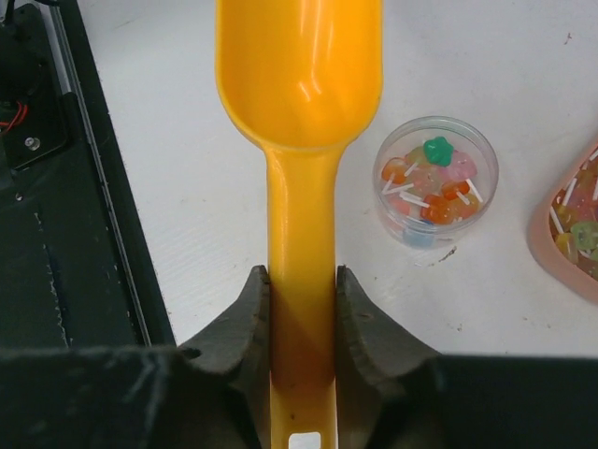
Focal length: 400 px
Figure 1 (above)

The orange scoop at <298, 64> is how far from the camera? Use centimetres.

13.0 cm

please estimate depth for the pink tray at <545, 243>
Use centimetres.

26.7 cm

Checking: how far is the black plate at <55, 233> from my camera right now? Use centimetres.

39.4 cm

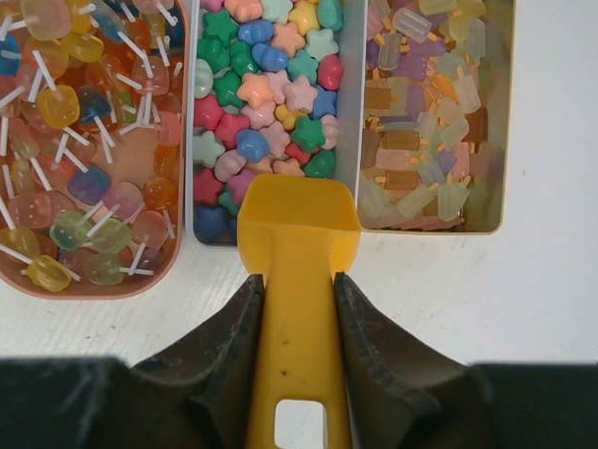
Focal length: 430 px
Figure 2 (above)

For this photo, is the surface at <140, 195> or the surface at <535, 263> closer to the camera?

the surface at <140, 195>

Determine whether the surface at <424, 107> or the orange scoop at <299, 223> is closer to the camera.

the orange scoop at <299, 223>

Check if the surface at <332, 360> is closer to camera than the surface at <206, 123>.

yes

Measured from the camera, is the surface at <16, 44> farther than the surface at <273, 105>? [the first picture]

yes

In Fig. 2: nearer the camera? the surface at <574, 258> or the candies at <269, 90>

the candies at <269, 90>

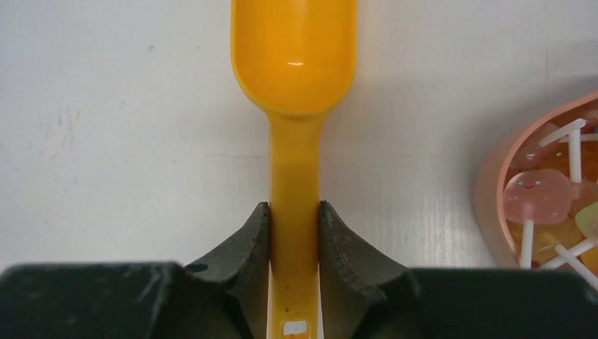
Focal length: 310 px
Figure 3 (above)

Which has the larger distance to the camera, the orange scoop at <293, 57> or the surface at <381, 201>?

the surface at <381, 201>

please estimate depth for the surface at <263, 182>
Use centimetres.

18.7 cm

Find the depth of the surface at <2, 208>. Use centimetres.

25.7 cm

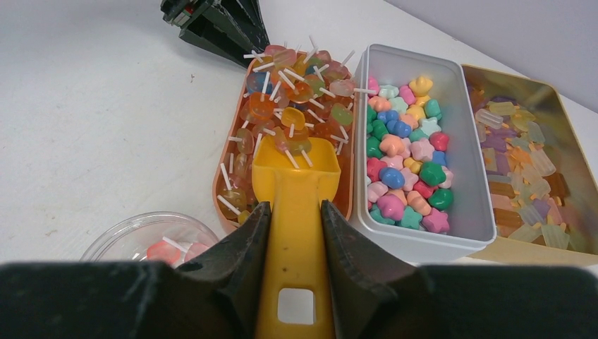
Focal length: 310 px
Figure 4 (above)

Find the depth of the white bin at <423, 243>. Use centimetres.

21.2 cm

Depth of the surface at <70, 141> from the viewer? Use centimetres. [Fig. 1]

41.8 cm

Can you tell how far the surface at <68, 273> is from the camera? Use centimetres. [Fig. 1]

38.1 cm

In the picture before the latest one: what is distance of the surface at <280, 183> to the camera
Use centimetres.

12.5 cm

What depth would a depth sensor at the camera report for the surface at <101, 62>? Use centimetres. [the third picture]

23.2 cm

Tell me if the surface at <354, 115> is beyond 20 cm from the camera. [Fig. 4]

yes

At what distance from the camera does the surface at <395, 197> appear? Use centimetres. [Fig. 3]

16.4 cm

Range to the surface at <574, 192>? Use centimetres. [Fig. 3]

10.3 cm

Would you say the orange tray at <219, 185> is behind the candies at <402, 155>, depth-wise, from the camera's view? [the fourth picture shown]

no

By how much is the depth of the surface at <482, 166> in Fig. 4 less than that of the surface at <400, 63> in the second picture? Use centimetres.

6.4 cm

